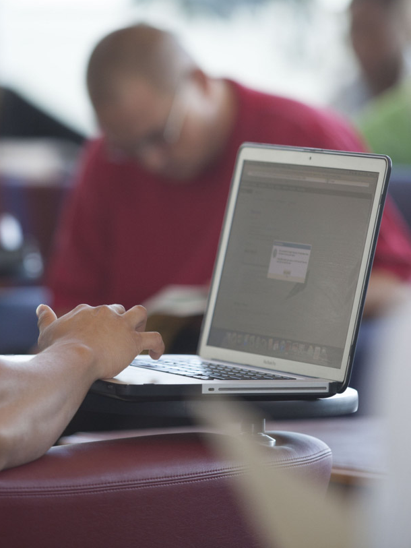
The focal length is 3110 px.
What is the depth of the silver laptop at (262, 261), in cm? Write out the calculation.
Edge pixels: (94, 383), (347, 383)
Real size ~ 26.5 cm
Size in pixels = 347 - 94 = 253 px
Distance from the camera = focal length * real size / size in pixels = 3110 * 26.5 / 253 = 325.8 cm
